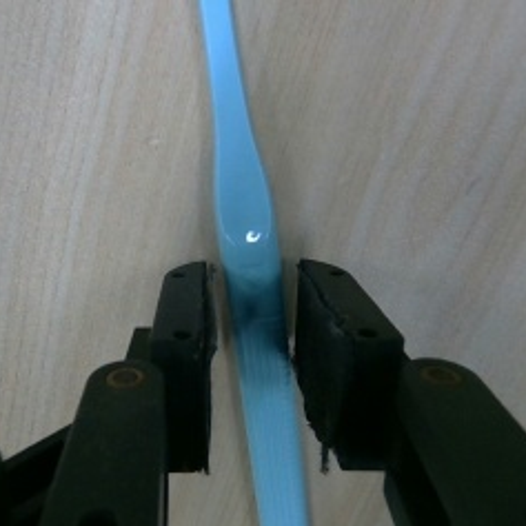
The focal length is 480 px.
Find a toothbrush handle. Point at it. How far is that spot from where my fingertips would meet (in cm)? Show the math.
Where the fingertips would meet: at (256, 298), depth ≈ 11.4 cm
Toothbrush handle: at (245, 209), depth ≈ 10.2 cm
Ahead = object depth - fingertip depth = 10.2 - 11.4 = -1.2 cm
Right of the fingertips ≈ -0.3 cm
Down from the fingertips ≈ -1.9 cm
Total distance = sqrt(ahead^2 + right^2 + down^2) = sqrt((-1.2)^2 + (-0.3)^2 + (-1.9)^2) = 2.3 cm
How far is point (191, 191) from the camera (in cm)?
10.4
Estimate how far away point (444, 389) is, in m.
0.066
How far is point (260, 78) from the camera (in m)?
0.097
